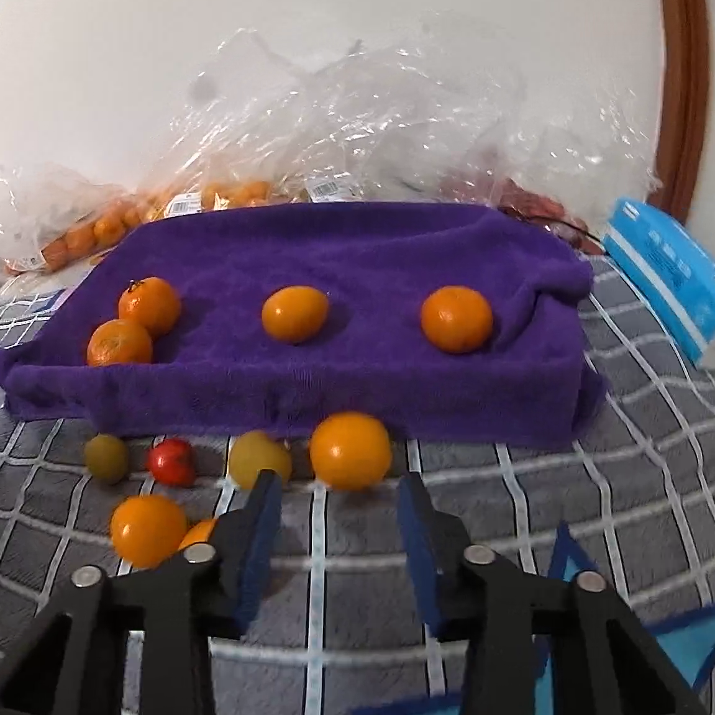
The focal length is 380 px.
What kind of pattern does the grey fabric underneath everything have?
A grid of pale lines

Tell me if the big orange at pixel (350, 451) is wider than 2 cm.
Yes

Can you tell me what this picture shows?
An open gripper reaches toward oranges and other small fruits on a grey checked cloth, with more oranges on a purple towel and clear plastic bags of fruit behind.

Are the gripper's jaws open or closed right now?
The gripper is open.

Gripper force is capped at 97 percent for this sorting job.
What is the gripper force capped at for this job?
It is capped at 97 percent.

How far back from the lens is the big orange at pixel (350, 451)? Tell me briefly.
Around 15.0 cm.

